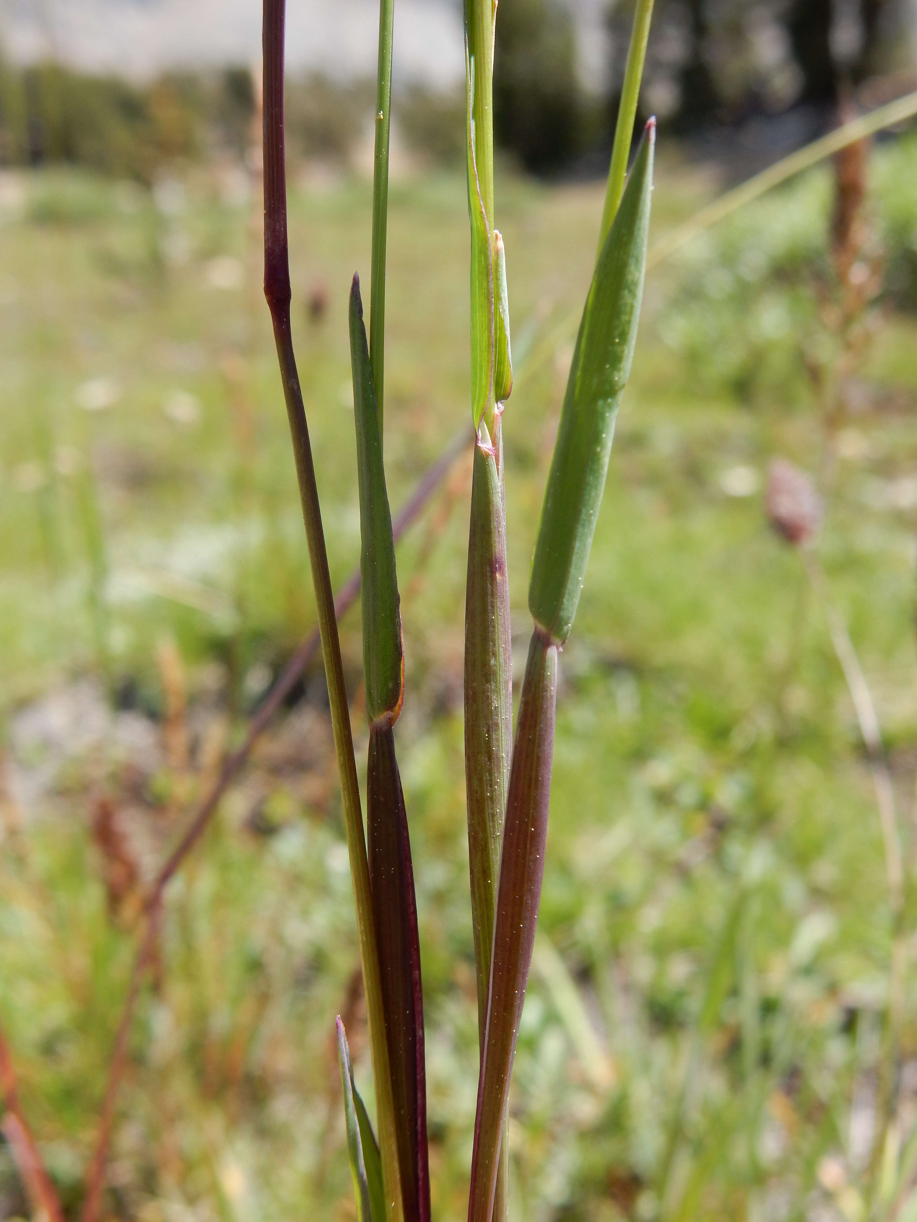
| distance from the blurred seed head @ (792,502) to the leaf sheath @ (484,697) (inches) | 8.0 |
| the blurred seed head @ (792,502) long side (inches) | 0.8 |
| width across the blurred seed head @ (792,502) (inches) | 0.5 |
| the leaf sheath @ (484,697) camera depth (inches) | 4.0 |
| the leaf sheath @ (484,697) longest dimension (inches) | 1.9 |
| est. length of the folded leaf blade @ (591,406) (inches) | 1.5 |
